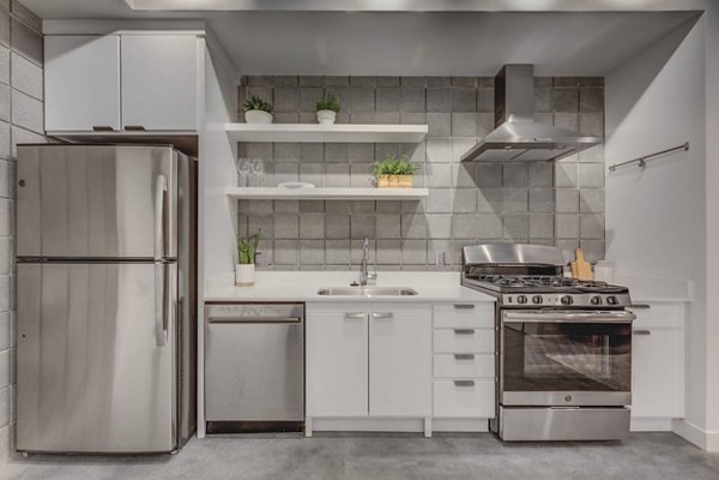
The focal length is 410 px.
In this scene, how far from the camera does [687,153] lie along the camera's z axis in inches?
96.1

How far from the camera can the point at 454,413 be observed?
245cm

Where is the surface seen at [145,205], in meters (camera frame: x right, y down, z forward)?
(-1.14, -0.18, 2.18)

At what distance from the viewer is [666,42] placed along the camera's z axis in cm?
261

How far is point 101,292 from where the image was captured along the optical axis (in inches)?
85.7

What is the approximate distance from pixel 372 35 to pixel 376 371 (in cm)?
206

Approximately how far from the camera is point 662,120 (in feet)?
8.68

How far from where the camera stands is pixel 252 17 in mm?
2348

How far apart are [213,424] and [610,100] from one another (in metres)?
3.64

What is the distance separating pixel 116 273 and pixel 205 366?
743 millimetres

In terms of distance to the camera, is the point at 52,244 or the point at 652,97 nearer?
the point at 52,244

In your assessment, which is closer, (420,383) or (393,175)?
(420,383)

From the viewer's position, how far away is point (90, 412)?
2.19m

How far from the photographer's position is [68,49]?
2.43 m

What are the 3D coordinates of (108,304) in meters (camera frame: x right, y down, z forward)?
(-1.34, 0.34, 2.18)

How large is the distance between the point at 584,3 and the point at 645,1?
14.3 inches

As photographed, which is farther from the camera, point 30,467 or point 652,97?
point 652,97

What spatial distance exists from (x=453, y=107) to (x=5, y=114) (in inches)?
112

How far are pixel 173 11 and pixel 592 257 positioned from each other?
334 centimetres

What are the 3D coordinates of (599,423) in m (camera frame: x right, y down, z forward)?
(1.40, 1.07, 2.38)

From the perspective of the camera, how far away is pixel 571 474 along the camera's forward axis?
2098 mm
